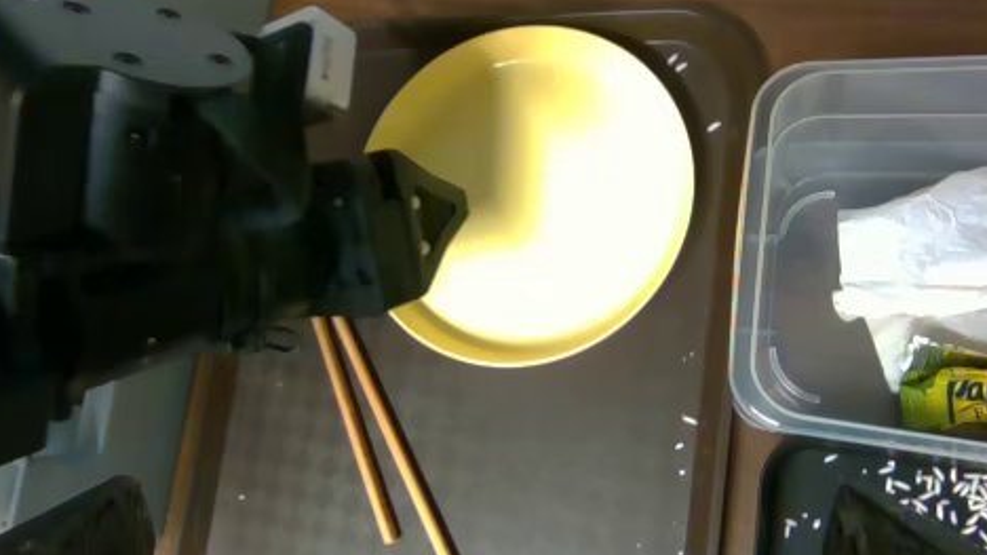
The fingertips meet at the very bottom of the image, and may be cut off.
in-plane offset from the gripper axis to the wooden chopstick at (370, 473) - left 6.2cm, down 17.8cm
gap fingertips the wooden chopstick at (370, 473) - 29.7cm
